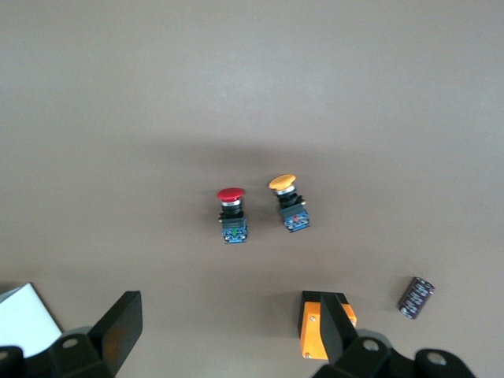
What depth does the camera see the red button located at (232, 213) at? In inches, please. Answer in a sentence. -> The camera sees the red button located at (232, 213) at a depth of 17.5 inches.
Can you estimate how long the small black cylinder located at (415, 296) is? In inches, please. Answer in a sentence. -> The span of the small black cylinder located at (415, 296) along its longest direction is 2.6 inches.
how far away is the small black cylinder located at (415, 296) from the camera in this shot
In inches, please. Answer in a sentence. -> Measured from the camera, the small black cylinder located at (415, 296) is 19.0 inches away.
